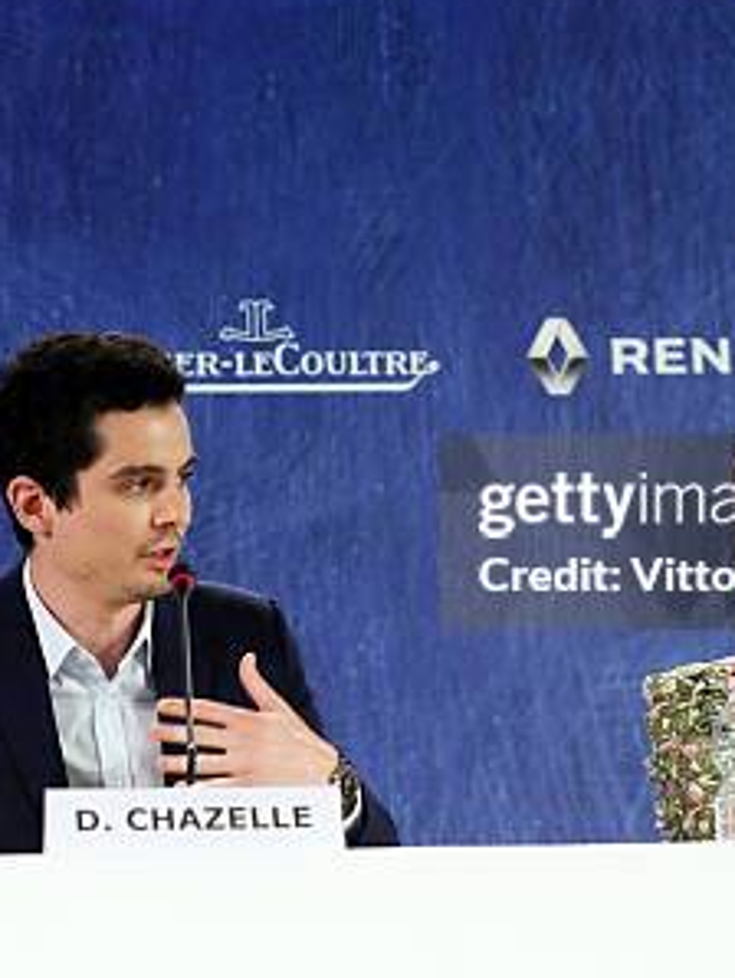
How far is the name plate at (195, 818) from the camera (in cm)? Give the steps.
Endpoints: (42, 824), (342, 818)
Physical size ≈ 22.4 cm
Size in pixels = √((342 - 42)² + (824 - 818)²) = 300 px
Focal length ≈ 5610 px
Distance from the camera = focal length · physical size / size in pixels = 5610 · 22.4 / 300 = 418.9 cm
